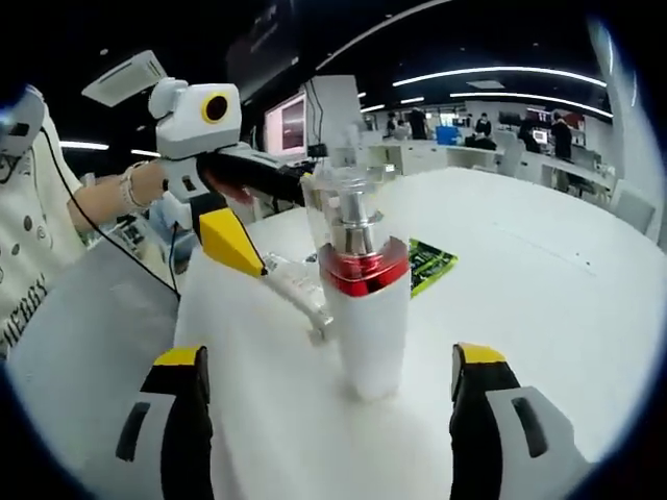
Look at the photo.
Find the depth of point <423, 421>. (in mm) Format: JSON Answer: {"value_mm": 120}
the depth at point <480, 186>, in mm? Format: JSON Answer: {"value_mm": 600}
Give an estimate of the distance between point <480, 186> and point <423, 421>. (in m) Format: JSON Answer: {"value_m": 0.739}
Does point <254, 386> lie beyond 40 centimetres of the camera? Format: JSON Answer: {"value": false}
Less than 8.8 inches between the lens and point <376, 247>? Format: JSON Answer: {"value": true}
